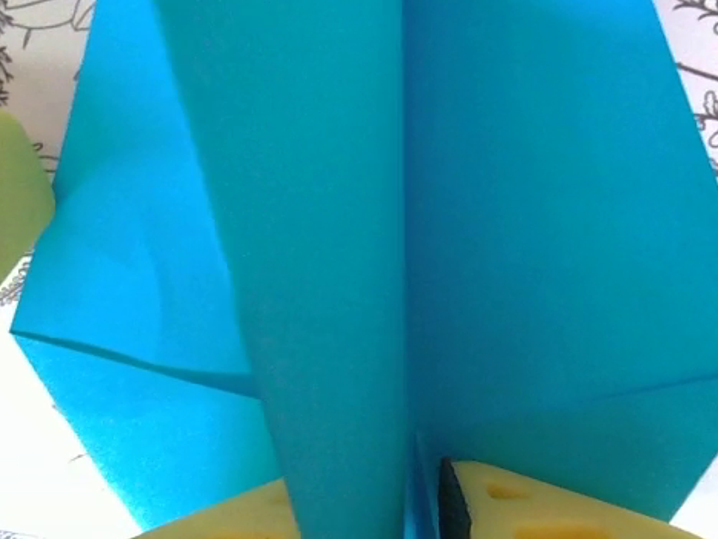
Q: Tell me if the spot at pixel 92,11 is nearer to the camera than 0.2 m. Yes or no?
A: Yes
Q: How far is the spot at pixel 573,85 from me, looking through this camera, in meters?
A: 0.081 m
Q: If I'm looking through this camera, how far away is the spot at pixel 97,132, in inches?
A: 3.7 in
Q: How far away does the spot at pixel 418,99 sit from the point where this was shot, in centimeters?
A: 8.3 cm
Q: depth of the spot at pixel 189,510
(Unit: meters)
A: 0.106 m
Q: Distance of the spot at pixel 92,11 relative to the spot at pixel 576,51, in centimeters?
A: 7.1 cm
